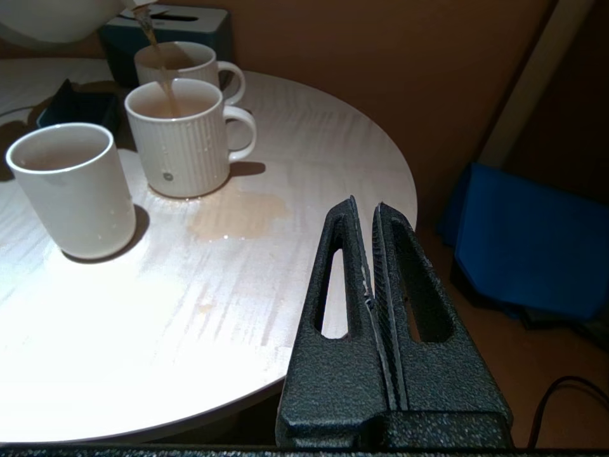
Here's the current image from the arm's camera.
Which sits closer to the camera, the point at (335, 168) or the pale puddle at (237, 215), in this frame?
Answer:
the pale puddle at (237, 215)
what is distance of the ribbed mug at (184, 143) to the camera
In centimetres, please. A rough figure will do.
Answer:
40cm
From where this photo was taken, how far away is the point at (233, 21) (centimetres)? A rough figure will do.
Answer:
67cm
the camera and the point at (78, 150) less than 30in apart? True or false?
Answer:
true
